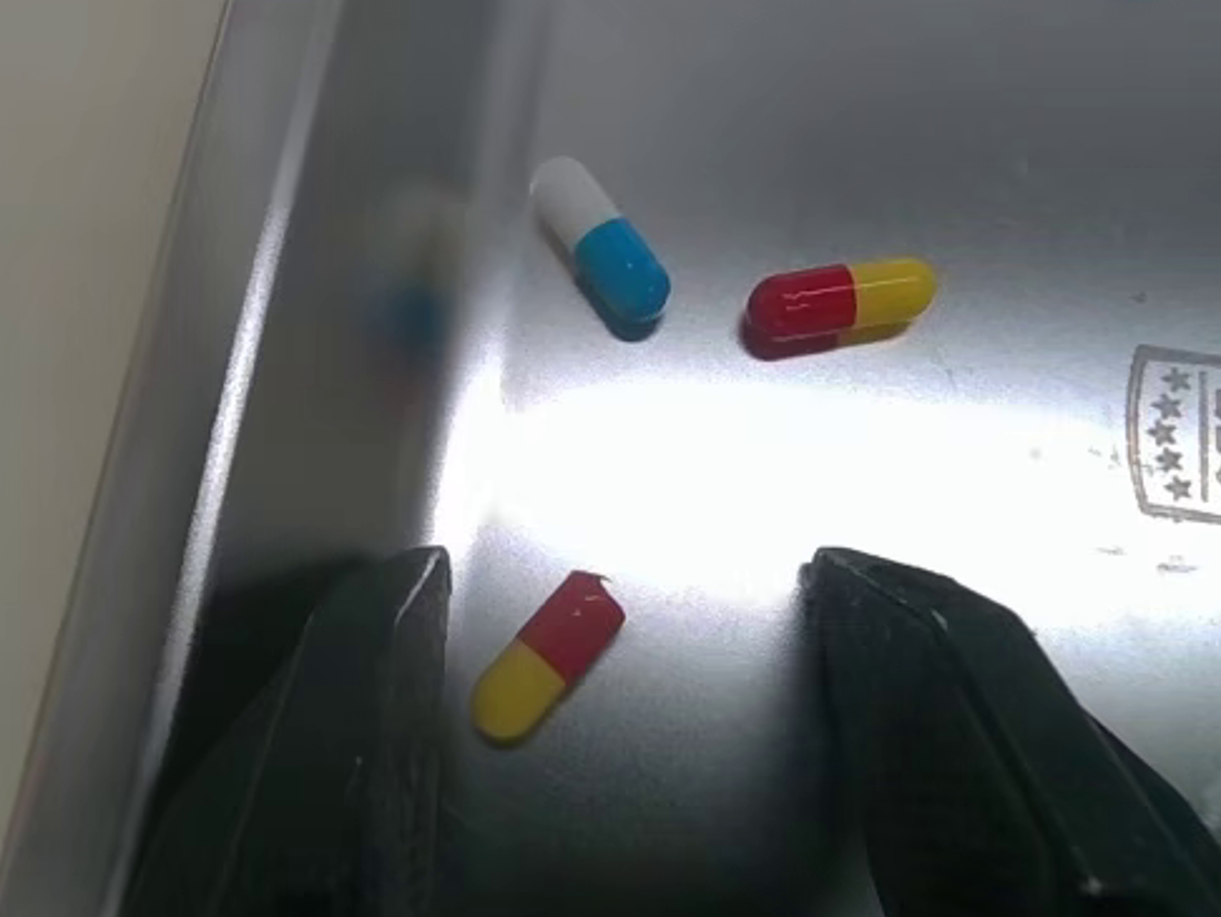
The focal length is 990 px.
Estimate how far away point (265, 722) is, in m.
0.07
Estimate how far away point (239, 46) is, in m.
0.09
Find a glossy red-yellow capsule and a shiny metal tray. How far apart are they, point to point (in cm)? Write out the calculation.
Glossy red-yellow capsule: pixel (815, 302), depth ≈ 10.5 cm
Shiny metal tray: pixel (810, 71), depth ≈ 11.9 cm
Offset across the image ≈ 3.1 cm
Depth offset = 11.9 - 10.5 = 1.4 cm
Total distance = sqrt(offset across the image^2 + depth offset^2) = sqrt(3.1^2 + 1.4^2) = 3.4 cm
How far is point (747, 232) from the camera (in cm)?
11.3
